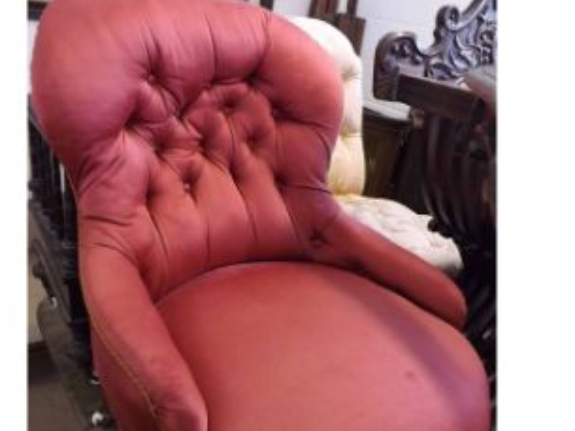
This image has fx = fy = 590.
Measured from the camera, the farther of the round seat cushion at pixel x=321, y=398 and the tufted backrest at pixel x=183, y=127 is the tufted backrest.
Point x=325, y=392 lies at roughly 81 cm from the camera.
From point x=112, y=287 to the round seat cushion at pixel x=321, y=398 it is 33 cm.
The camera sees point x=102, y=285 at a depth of 83 cm.
